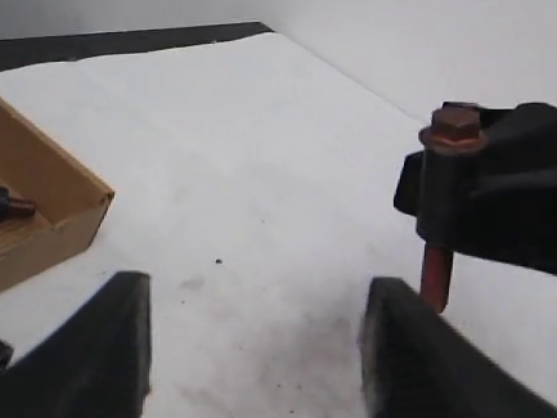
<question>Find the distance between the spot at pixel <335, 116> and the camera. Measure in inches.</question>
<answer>The camera is 26.9 inches from the spot at pixel <335, 116>.</answer>
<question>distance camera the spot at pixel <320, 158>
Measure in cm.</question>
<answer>About 58.2 centimeters.</answer>
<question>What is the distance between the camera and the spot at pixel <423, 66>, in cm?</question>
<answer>I'd say 74.3 centimeters.</answer>
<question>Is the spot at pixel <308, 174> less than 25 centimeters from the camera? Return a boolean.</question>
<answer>False</answer>
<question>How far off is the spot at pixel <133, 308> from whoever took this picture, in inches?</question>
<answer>4.1 inches from the camera.</answer>
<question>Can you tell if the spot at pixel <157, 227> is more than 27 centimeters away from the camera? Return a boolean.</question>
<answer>True</answer>
